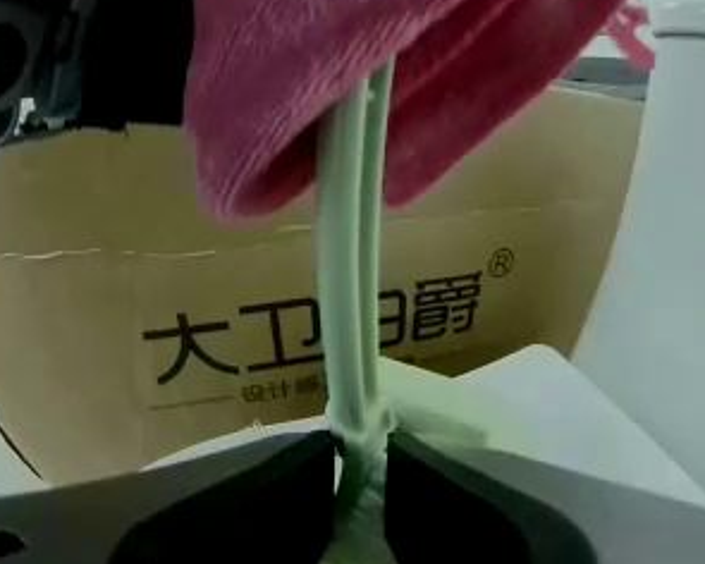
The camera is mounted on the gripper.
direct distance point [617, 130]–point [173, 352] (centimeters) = 54.3
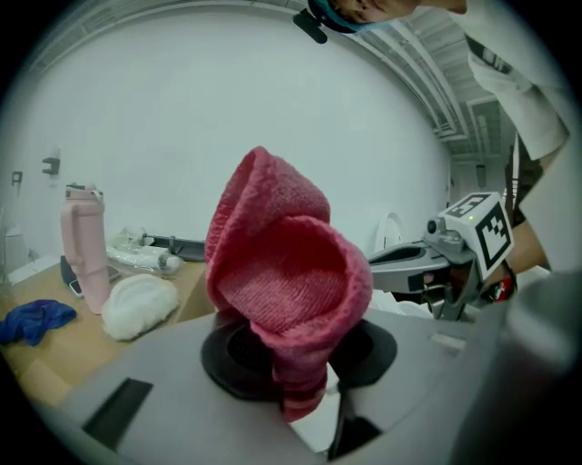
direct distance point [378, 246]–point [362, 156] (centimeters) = 61.9
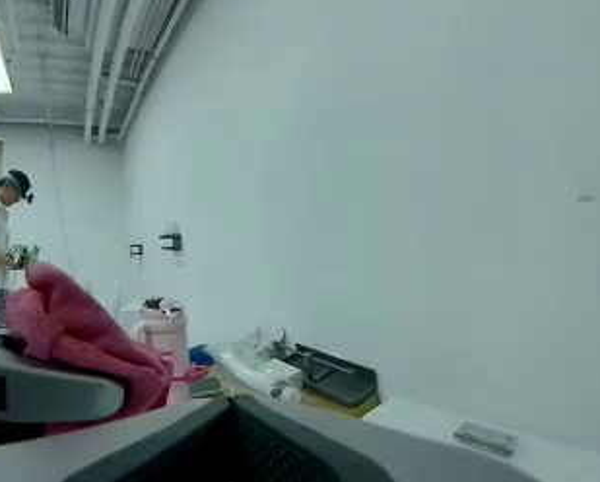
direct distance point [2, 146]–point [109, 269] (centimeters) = 226.2
